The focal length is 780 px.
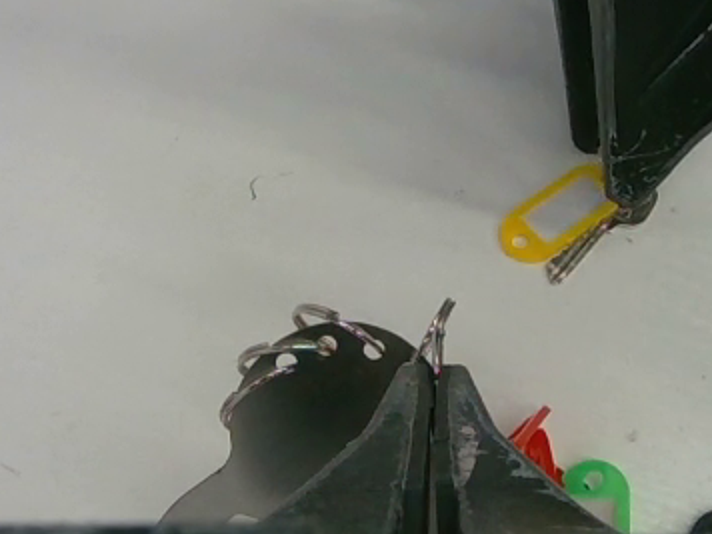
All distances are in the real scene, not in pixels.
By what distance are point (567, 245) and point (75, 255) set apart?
0.573 ft

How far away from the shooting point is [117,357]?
0.269 meters

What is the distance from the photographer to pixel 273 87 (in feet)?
1.048

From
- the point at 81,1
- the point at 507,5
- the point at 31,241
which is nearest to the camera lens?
the point at 31,241

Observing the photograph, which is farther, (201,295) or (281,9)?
(281,9)

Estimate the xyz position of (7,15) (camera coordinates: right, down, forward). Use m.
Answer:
(-0.152, -0.111, 0.362)

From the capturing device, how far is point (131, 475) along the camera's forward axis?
247mm

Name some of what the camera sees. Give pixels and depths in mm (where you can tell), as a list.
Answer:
- keyring (439,333)
- yellow-tagged key (555,223): 269 mm

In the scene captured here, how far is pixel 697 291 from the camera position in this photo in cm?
24.8

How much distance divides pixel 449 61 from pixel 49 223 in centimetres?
16.4

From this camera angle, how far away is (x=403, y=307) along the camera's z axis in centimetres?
26.2

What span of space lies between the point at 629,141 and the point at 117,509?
18.9 centimetres

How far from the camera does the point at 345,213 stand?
0.932 ft

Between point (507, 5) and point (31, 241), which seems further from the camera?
point (507, 5)

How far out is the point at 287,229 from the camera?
0.284 meters

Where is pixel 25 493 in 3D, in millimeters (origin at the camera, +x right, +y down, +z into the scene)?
(-101, 69, 250)

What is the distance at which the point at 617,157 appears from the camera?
228 mm

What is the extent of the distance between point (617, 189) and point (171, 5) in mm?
217
